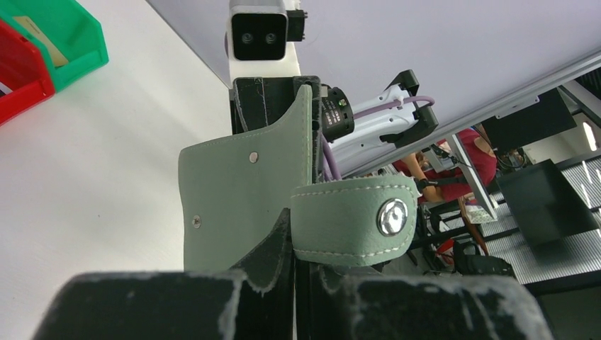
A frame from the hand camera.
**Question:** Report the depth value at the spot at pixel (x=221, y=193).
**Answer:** 18.9 cm

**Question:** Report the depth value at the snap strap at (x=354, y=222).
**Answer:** 7.9 cm

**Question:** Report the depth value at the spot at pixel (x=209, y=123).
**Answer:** 70.1 cm

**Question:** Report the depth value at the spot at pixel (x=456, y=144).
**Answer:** 102.8 cm

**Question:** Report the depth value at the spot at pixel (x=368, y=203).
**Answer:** 7.7 cm

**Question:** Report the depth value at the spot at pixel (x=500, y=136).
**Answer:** 96.5 cm

